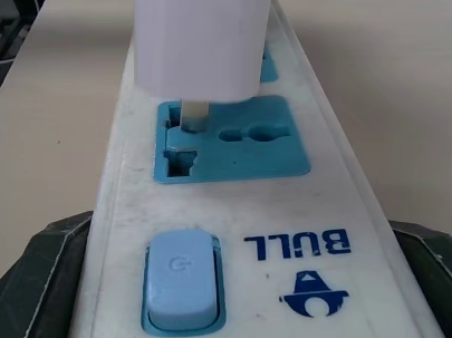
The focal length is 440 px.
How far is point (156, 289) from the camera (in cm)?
6.6
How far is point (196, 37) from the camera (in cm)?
7.1
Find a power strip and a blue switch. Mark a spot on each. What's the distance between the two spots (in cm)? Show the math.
Power strip: at (330, 319), depth ≈ 6.4 cm
Blue switch: at (179, 292), depth ≈ 6.6 cm
Offset in the image plane ≈ 2.2 cm
Depth offset = 6.6 - 6.4 = 0.2 cm
Total distance = √(offset in the image plane² + depth offset²) = √(2.2² + 0.2²) = 2.2 cm
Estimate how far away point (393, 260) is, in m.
0.070
